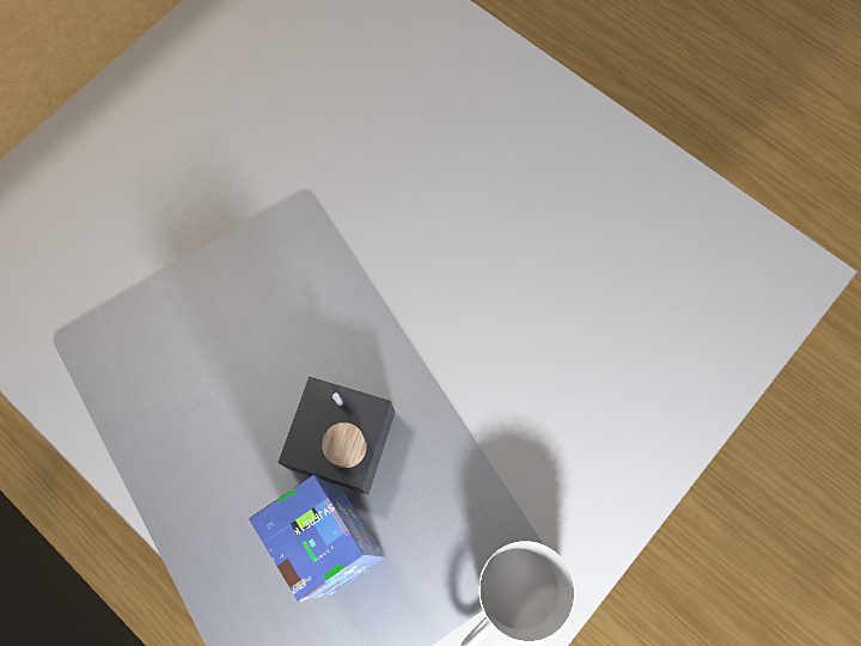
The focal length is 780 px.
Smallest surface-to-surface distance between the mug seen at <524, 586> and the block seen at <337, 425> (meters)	0.15 meters
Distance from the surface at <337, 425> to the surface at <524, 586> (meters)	0.28 meters
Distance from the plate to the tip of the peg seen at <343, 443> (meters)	0.02 meters
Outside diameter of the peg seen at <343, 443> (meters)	0.05 meters
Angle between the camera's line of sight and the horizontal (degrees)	73 degrees
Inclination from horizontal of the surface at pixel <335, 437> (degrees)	0 degrees
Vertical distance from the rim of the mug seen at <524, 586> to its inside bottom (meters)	0.10 meters
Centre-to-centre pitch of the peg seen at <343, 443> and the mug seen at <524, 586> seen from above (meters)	0.24 meters
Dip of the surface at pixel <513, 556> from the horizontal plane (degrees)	1 degree
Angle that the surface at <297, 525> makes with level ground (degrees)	0 degrees
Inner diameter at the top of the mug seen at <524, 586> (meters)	0.09 meters
